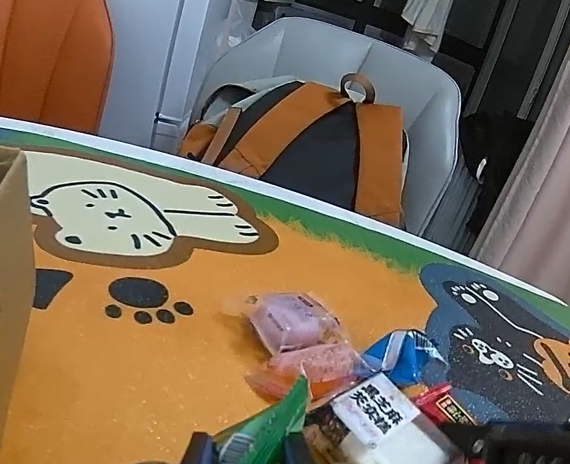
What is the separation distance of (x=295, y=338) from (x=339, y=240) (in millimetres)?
189

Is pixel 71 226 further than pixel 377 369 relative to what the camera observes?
Yes

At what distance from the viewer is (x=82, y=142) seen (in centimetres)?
49.6

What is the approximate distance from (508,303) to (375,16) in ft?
9.631

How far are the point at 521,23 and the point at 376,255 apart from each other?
286.3cm

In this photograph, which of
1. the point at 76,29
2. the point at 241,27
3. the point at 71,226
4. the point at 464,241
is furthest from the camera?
the point at 464,241

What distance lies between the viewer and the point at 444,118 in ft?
2.698

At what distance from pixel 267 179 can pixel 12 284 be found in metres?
0.570

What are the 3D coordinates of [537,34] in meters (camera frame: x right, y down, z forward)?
(1.352, -1.114, 2.378)

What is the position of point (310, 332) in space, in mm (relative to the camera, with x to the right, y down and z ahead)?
(14, 56, 284)

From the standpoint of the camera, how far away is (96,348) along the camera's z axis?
0.252 meters

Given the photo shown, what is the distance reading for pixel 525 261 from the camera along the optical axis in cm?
163.3

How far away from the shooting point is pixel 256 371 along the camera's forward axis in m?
0.274

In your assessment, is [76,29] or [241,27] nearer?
[76,29]

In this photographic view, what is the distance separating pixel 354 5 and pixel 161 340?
313.5 centimetres

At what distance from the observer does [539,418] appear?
0.317 meters

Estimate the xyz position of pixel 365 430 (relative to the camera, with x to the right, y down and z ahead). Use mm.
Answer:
(37, 89, 218)

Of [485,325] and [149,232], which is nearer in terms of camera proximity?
[149,232]

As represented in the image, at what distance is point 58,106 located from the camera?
3.075ft

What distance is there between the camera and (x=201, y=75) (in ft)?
3.764

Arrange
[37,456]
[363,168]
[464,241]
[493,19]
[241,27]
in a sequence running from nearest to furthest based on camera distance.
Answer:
[37,456] → [363,168] → [241,27] → [464,241] → [493,19]

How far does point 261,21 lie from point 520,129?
42.10 inches

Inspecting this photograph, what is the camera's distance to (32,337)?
0.244 metres
